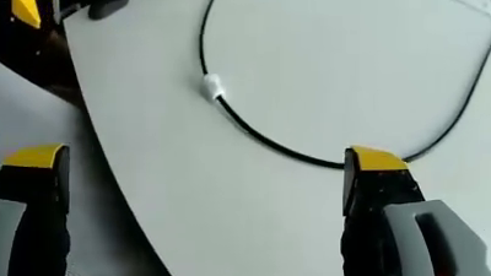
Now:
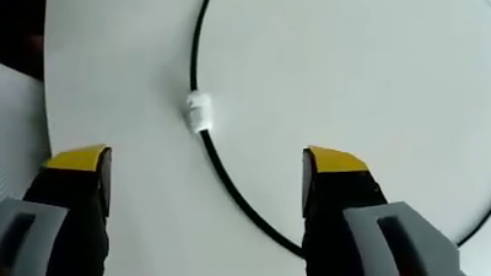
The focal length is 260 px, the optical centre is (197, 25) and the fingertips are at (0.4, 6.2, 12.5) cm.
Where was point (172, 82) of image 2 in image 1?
[188, 74]
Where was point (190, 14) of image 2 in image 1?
[193, 34]
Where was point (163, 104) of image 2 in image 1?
[186, 89]
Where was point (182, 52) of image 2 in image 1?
[192, 56]
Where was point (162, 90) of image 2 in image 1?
[183, 81]
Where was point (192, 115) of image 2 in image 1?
[209, 89]
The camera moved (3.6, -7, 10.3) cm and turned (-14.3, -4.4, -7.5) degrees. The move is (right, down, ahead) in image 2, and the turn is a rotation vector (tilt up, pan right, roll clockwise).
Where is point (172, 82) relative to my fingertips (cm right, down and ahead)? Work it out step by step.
Match in image 1: (188, 74)
Lens distortion: small
With the camera's turn undone = (188, 74) rotated by (14.3, 4.4, 7.5) degrees = (206, 8)
Shift in y = 8 − 82 = -74 px
Pixels from centre = 8 − 25 = -17 px
Depth = (focal length × move down − pixels from centre × move ahead) ÷ shift = (260 × (-7) − (-17) × 10.3) ÷ (-74) = (-1820 − (-175.1)) ÷ (-74) = -1644.9 ÷ (-74) = 22.2 cm
Right of the camera = (x − centre x) × depth ÷ focal length = (172 − 197) × 22.2 ÷ 260 = -2.1 cm
Down from the camera = (y − centre y) × depth ÷ focal length = (82 − 25) × 22.2 ÷ 260 = 4.9 cm
From the fingertips = (right, down, depth) − fingertips = (-2.1, 4.9, 22.2) − (0.4, 6.2, 12.5) = (-2.5, -1.3, 9.7) cm
If I closed now, would that point be between the fingertips? no
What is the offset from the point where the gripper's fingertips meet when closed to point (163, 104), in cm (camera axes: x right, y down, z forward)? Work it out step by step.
Match in image 1: (186, 89)
Lens distortion: small
With the camera's turn undone = (186, 89) rotated by (14.3, 4.4, 7.5) degrees = (202, 22)
Shift in y = 22 − 104 = -82 px
Pixels from centre = 22 − 25 = -3 px
Depth = (focal length × move down − pixels from centre × move ahead) ÷ shift = (260 × (-7) − (-3) × 10.3) ÷ (-82) = (-1820 − (-30.9)) ÷ (-82) = -1789.1 ÷ (-82) = 21.8 cm
Right of the camera ≈ -2.9 cm
Down from the camera ≈ 6.9 cm
From the fingertips = (right, down, depth) − fingertips = (-2.9, 6.9, 21.8) − (0.4, 6.2, 12.5) = (-3.3, 0.7, 9.3) cm
If I closed now, would that point be between the fingertips? no
